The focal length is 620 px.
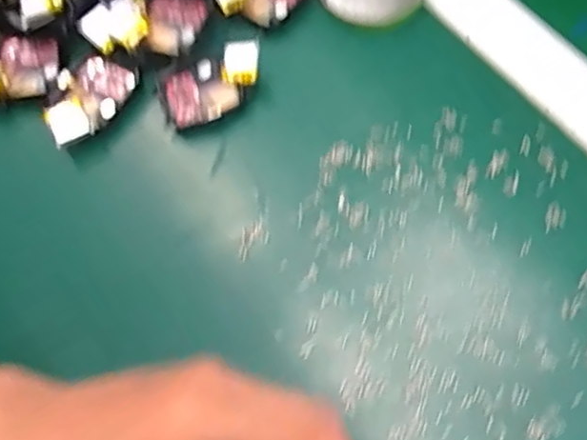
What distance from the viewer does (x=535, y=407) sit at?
0.880ft

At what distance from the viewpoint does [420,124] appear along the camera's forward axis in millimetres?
328

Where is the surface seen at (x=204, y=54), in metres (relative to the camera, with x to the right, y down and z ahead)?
(-0.047, -0.091, 0.348)

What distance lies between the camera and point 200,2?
1.162 feet

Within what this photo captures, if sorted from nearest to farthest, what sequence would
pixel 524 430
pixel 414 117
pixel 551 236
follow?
pixel 524 430, pixel 551 236, pixel 414 117

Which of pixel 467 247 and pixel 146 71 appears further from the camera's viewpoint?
pixel 146 71

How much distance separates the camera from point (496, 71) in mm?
336

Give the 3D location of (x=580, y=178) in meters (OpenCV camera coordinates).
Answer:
(0.152, -0.022, 0.305)

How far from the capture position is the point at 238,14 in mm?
364

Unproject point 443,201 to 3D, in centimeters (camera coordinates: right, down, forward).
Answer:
(7.8, -1.0, 31.2)

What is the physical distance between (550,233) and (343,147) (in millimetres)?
117

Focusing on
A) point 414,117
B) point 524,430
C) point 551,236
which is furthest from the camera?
point 414,117

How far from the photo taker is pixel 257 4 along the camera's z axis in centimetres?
36.5

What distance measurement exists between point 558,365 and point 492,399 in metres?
0.04

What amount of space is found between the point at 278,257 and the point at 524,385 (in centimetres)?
13.2

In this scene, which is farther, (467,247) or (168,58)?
(168,58)

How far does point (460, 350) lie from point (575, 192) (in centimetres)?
10.3

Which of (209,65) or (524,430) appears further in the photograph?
(209,65)

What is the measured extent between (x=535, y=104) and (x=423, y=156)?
71 mm

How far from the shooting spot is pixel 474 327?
28.6 cm

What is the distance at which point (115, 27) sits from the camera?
0.36 meters

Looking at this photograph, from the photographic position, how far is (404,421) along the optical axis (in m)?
0.28

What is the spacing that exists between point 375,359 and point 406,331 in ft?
0.06
